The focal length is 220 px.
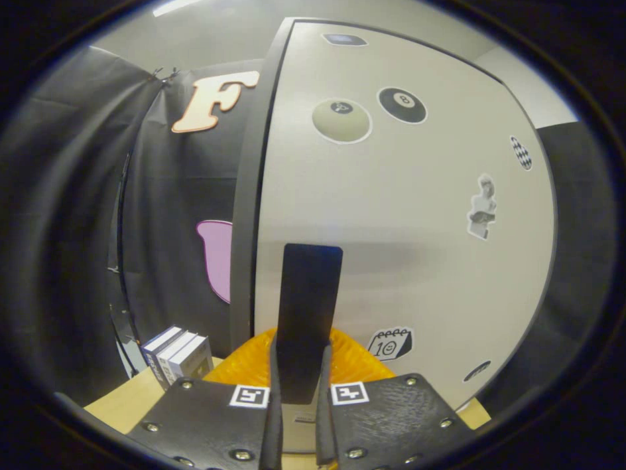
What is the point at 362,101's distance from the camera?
0.488 ft

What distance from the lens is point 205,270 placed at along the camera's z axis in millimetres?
552

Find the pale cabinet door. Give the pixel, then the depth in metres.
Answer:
[400,228], 0.152 metres

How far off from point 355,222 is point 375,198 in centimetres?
2.5

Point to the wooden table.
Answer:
(119, 404)

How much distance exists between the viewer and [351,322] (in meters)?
0.15

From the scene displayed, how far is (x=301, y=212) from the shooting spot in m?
0.15

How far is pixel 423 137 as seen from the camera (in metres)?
0.15

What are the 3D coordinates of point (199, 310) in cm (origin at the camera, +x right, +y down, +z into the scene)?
(-33.9, 25.8, 55.2)

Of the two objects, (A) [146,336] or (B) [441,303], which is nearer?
(B) [441,303]

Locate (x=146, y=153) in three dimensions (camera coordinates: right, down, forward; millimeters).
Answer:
(-555, -330, 524)

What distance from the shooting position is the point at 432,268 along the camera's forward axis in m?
0.15

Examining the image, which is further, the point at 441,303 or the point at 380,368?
the point at 441,303

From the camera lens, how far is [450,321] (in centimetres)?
15.9

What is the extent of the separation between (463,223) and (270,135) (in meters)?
0.18

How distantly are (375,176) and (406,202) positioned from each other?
0.03 meters

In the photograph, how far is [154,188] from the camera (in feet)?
1.78

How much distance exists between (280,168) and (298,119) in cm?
5.2

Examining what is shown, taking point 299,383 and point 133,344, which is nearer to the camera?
point 299,383
